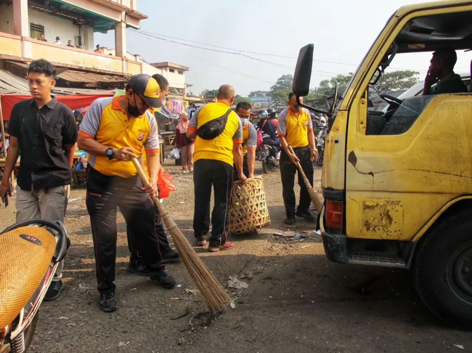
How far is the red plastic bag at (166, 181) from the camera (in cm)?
470.3
